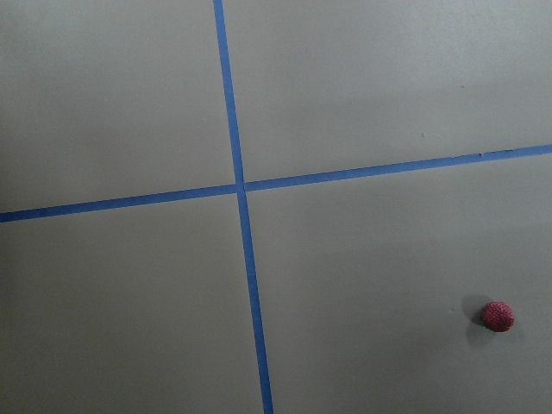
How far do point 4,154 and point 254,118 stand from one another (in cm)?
27.2

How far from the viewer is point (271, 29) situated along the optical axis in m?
0.446

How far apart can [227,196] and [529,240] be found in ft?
1.081

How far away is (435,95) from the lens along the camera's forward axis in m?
0.443

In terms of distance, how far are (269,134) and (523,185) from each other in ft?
0.926

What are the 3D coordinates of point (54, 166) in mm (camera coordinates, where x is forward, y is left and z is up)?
(431, 238, 47)

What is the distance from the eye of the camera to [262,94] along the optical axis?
440mm

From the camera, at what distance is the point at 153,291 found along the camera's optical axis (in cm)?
42.2

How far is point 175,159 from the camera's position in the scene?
1.421 feet

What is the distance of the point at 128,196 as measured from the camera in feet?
1.409

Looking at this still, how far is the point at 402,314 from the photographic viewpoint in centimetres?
42.4

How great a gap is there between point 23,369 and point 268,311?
26.1 cm

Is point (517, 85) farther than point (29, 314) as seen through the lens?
Yes

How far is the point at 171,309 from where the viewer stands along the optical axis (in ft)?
1.382

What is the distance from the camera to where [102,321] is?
0.419 metres

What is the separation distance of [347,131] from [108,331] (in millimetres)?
331

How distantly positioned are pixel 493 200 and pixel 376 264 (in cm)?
14.6

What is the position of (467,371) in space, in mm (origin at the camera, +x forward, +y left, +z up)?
(421, -200, -170)

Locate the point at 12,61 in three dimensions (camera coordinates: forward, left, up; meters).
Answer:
(0.439, 0.291, 0.163)
